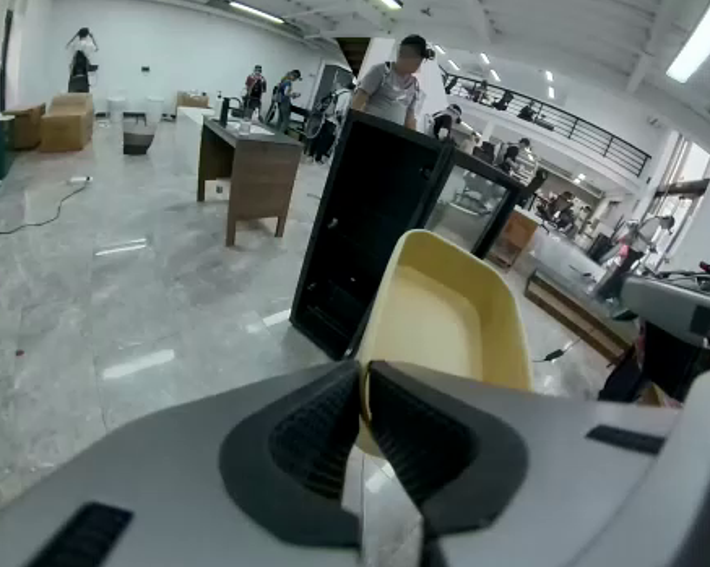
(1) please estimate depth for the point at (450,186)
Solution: About 63.0 cm.
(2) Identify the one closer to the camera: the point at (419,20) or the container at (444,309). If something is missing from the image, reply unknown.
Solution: The container at (444,309).
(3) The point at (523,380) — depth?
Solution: About 14.9 cm.
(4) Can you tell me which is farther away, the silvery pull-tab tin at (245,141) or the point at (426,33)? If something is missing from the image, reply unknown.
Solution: unknown
